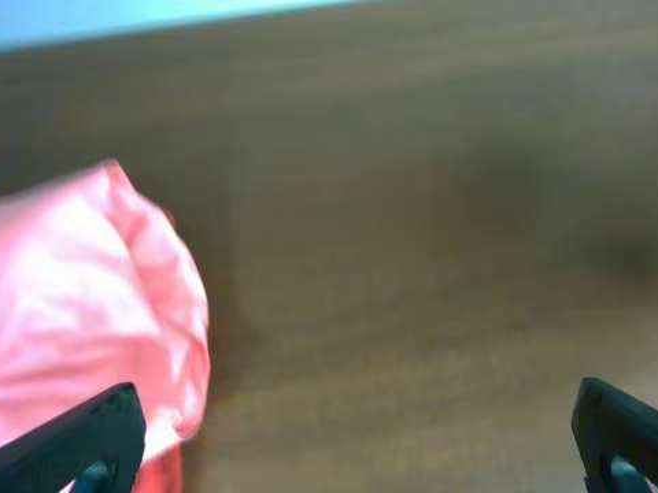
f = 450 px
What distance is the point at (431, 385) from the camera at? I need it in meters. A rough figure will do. 0.31 m
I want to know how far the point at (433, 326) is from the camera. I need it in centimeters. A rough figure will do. 33 cm
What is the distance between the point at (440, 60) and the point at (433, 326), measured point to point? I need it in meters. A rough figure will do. 0.29 m
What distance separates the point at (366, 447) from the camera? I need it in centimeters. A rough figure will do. 30 cm
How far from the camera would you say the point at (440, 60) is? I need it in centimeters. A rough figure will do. 47 cm
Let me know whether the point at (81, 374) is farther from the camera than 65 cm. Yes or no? no
